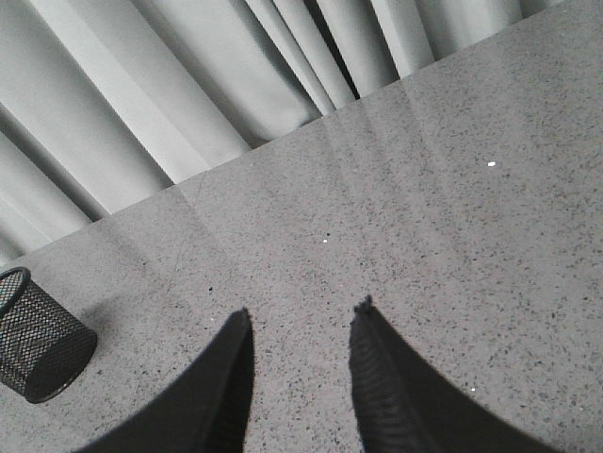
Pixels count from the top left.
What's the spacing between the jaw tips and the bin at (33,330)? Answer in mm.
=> Close to 400 mm.
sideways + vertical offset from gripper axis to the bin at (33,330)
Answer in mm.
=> The gripper should go 244 mm to the left and 175 mm down.
